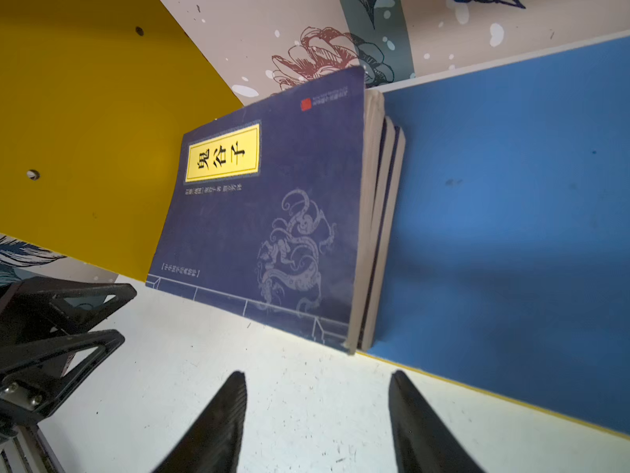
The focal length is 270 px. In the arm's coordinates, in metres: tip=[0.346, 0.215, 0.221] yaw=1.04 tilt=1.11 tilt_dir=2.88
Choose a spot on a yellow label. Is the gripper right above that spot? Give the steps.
Yellow label: pixel (226, 156)
Going straight down, the gripper lands at: (371, 393)
Gap right in the image: about -0.073 m
Gap up in the image: about 0.145 m
Image right, in the arm's axes = (cos(yaw), sin(yaw)) = (cos(1.04), sin(1.04)) = (0.506, 0.862)
Image up, in the arm's axes = (-sin(yaw), cos(yaw)) = (-0.862, 0.506)
Move = gap right * image right + gap up * image up = -0.073 * (0.506, 0.862) + 0.145 * (-0.862, 0.506) = (-0.162, 0.010) m
Target = tip + move = (0.346, 0.215) + (-0.162, 0.010) = (0.184, 0.225) m
Distance to move = sqrt((-0.162)^2 + 0.010^2) = 0.162 m
Lined up (within 0.02 m)? 0.162 >= 0.02, so no
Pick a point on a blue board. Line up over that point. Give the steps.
Blue board: pixel (538, 302)
Going straight down, the gripper lands at: (371, 393)
Gap right in the image: about 0.086 m
Gap up in the image: about 0.032 m
Image right, in the arm's axes = (cos(yaw), sin(yaw)) = (cos(1.04), sin(1.04)) = (0.506, 0.862)
Image up, in the arm's axes = (-sin(yaw), cos(yaw)) = (-0.862, 0.506)
Move = gap right * image right + gap up * image up = 0.086 * (0.506, 0.862) + 0.032 * (-0.862, 0.506) = (0.016, 0.090) m
Target = tip + move = (0.346, 0.215) + (0.016, 0.090) = (0.362, 0.305) m
Distance to move = sqrt(0.016^2 + 0.090^2) = 0.091 m
Lined up already (within 0.02 m)? 0.091 >= 0.02, so no
